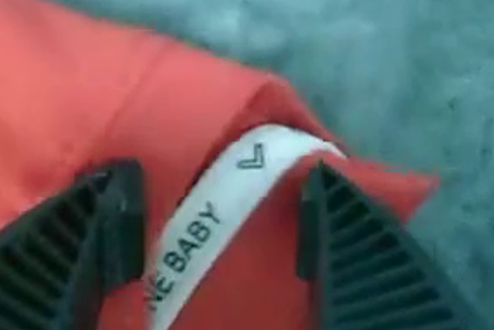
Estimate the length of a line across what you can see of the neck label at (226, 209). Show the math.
Real size: about 3.9 cm
Opposite edges: (146, 296), (300, 132)
Size in the image = sqrt((300 - 146)^2 + (296 - 132)^2) = 225 px
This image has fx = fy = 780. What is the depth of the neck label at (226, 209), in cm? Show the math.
Depth = focal length * real size / size in the image = 780 * 3.9 / 225 = 13.5 cm
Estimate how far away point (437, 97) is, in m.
0.154
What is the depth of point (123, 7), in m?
0.142
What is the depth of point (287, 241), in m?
0.136
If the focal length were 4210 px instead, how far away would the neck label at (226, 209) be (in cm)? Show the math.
Depth = focal length * real size / size in the image = 4210 * 3.9 / 225 = 73.0 cm
